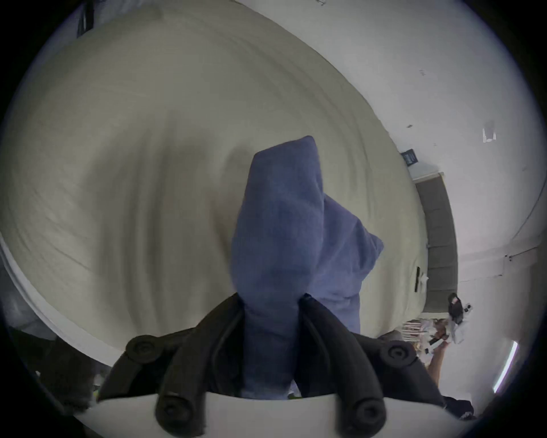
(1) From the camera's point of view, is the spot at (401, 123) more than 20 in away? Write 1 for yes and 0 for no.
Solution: 1
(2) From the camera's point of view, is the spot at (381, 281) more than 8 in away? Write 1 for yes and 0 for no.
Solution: 1
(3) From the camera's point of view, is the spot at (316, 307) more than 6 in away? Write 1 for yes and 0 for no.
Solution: 0
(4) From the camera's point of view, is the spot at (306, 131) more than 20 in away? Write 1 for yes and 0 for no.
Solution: 0
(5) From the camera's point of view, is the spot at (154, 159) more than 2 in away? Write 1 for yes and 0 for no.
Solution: 1
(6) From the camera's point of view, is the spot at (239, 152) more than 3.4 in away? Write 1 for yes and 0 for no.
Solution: 1
